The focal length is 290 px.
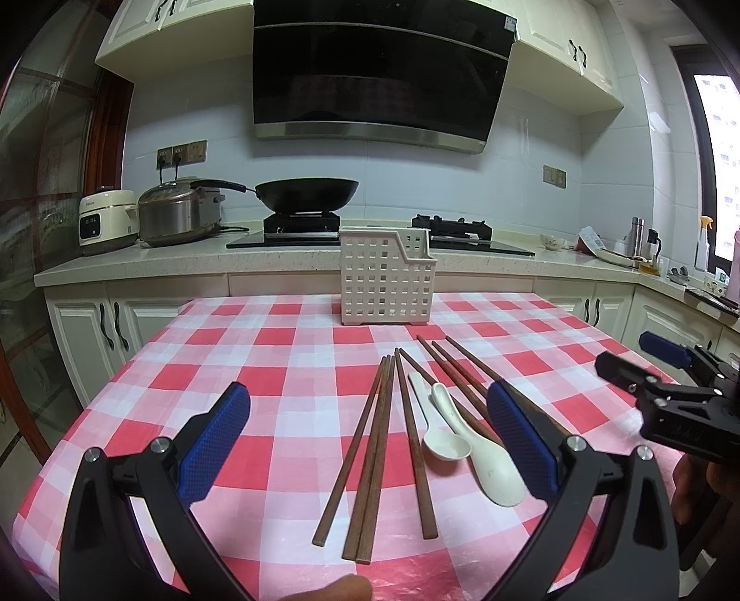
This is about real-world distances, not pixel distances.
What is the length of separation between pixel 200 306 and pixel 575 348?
2.245 ft

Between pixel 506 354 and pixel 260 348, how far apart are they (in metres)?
0.34

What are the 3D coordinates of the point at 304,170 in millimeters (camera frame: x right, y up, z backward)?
(-256, 513, -1024)

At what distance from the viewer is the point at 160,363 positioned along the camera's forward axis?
0.963ft

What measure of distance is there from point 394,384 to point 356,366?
5.6 cm

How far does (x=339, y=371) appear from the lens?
32.1cm

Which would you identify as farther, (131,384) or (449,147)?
(449,147)

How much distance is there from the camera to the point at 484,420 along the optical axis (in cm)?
23.8

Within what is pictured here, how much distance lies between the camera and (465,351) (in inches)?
14.35

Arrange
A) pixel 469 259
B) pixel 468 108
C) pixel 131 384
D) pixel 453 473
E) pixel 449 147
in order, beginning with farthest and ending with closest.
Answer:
pixel 449 147
pixel 468 108
pixel 469 259
pixel 131 384
pixel 453 473

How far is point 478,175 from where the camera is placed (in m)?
1.12

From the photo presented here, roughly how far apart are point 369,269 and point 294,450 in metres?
0.28

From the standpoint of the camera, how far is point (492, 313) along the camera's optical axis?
520mm

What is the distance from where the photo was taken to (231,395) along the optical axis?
94 millimetres

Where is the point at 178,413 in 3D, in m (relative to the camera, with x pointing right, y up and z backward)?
(-0.187, -0.110, -0.218)

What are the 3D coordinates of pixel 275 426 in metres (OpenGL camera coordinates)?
(-0.084, -0.111, -0.226)

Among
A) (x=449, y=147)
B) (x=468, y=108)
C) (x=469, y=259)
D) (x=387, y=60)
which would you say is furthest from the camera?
(x=449, y=147)

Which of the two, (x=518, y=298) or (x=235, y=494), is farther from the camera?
(x=518, y=298)

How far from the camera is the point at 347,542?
0.13 metres

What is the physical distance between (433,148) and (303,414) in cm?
115.2

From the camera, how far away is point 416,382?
11.78 inches

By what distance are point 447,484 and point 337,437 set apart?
9.8cm

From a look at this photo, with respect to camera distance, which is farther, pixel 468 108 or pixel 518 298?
pixel 468 108
